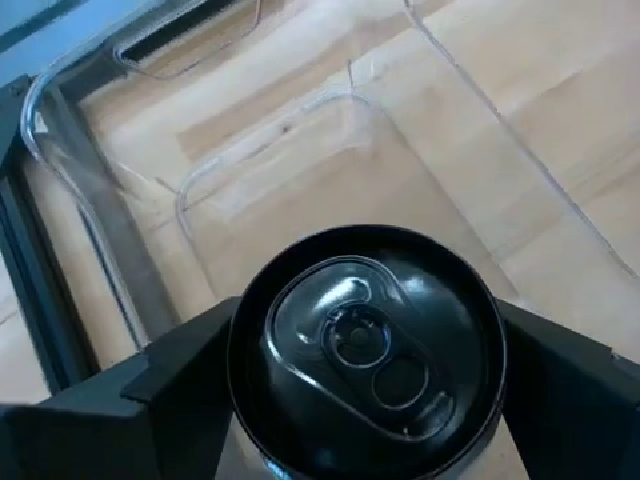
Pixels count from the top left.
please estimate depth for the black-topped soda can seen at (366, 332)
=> Approximately 8.5 cm.
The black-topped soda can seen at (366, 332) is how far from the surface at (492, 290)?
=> 16.7 cm
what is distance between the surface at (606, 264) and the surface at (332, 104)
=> Approximately 18.1 cm.
